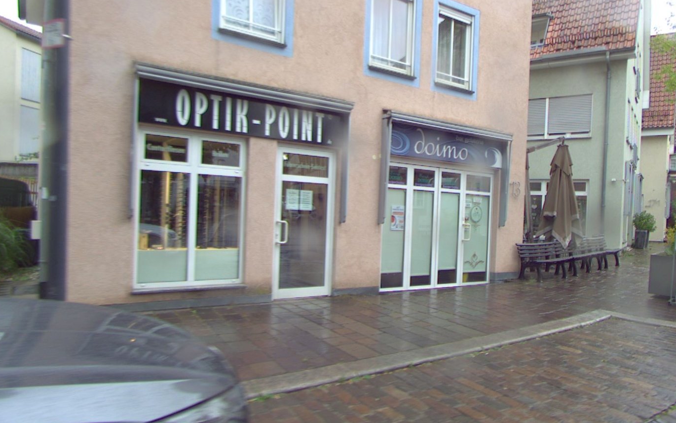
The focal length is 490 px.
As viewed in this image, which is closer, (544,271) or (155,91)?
(155,91)

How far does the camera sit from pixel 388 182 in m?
8.49

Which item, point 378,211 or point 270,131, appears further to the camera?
point 378,211

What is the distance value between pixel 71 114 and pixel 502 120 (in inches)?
302

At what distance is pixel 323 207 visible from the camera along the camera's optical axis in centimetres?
767

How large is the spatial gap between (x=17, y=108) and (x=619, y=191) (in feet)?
90.5

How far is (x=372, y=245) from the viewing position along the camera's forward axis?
8.18 meters

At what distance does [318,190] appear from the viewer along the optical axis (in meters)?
8.31

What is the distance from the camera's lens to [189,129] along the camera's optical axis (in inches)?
261

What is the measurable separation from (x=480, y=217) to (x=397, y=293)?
9.43 feet

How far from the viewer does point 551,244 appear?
36.3 ft

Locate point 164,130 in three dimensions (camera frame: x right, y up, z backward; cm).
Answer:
(-226, 102, -649)

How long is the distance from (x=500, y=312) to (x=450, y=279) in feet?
4.82

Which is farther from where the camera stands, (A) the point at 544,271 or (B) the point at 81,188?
(A) the point at 544,271

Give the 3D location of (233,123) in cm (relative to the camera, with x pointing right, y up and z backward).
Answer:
(-143, 117, -678)

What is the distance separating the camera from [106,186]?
6042 millimetres

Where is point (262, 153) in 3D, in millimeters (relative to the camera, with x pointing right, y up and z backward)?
(-1080, 802, -7083)

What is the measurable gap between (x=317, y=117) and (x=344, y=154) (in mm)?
698

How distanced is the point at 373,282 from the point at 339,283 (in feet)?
2.24

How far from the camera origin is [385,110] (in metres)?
7.99

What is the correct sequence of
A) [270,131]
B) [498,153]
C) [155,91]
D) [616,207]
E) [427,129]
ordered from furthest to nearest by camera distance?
1. [616,207]
2. [498,153]
3. [427,129]
4. [270,131]
5. [155,91]

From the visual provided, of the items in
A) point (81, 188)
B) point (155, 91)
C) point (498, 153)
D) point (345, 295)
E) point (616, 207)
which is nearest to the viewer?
point (81, 188)

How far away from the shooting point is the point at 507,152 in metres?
9.91
